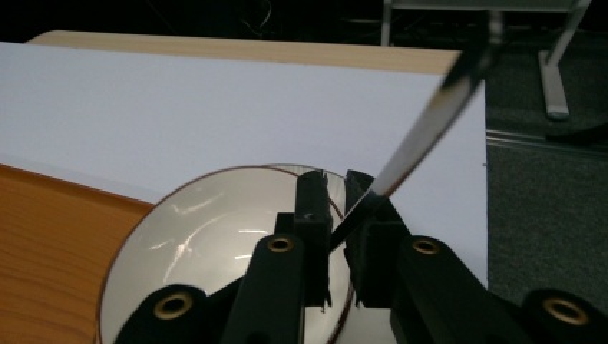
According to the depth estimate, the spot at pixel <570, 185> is 102 centimetres from the camera.
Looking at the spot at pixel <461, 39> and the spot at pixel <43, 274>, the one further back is the spot at pixel <461, 39>.
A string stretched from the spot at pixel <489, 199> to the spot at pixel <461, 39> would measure 103 centimetres.
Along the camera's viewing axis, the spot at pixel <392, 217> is 8 centimetres out.
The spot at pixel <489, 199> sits 102 centimetres from the camera.
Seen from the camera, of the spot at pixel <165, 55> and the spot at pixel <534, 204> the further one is the spot at pixel <534, 204>.
